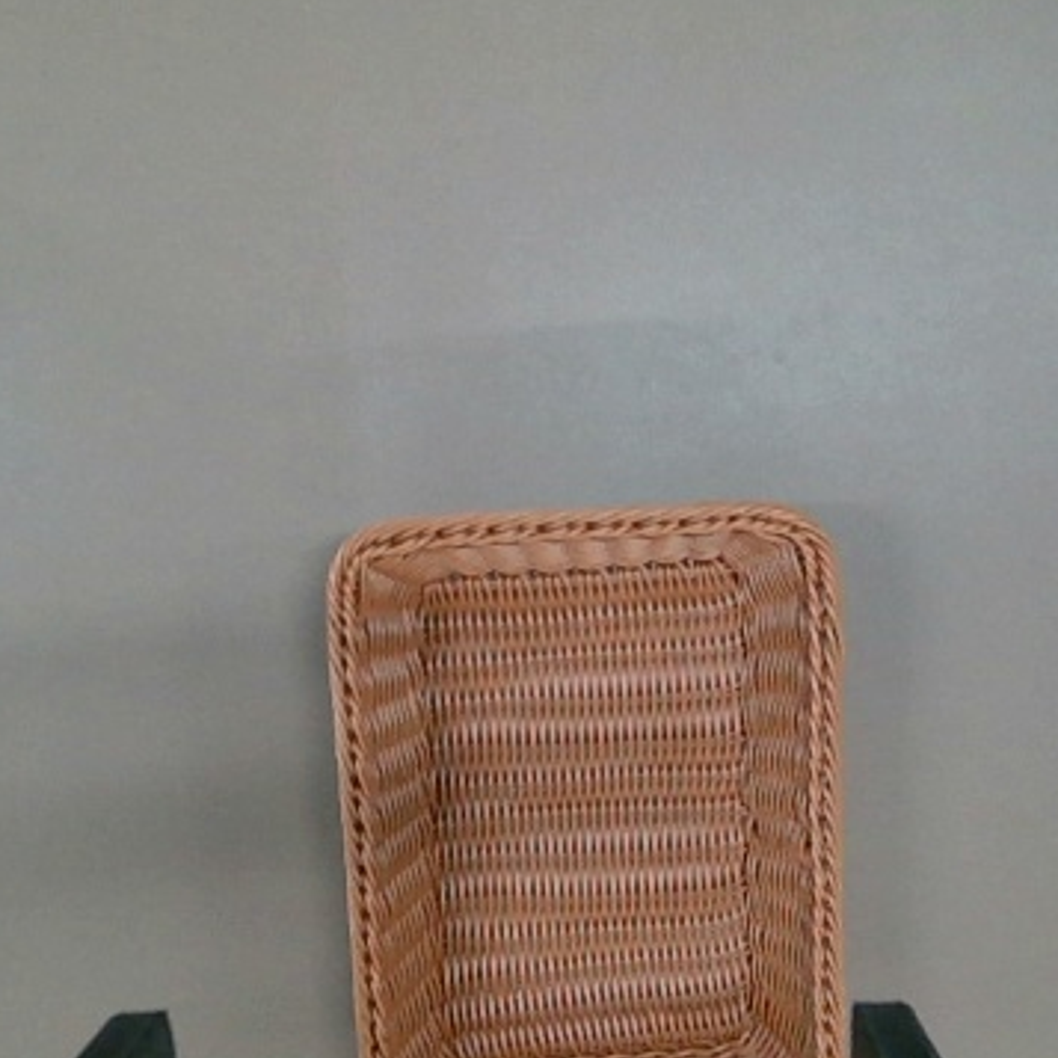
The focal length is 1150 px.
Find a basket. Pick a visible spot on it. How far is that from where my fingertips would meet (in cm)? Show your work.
Where the fingertips would meet: pixel (515, 1026), depth ~ 16.4 cm
Basket: pixel (588, 700), depth ~ 60.9 cm
Forward = object depth - fingertip depth = 60.9 - 16.4 = 44.5 cm
Right of the fingertips ~ 0.9 cm
Down from the fingertips ~ -1.1 cm
Total distance = sqrt(forward**2 + right**2 + down**2) = sqrt(44.5**2 + 0.9**2 + (-1.1)**2) = 44.5 cm
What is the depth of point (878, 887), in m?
0.630
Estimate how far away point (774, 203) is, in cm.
58.1
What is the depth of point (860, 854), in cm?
62.7
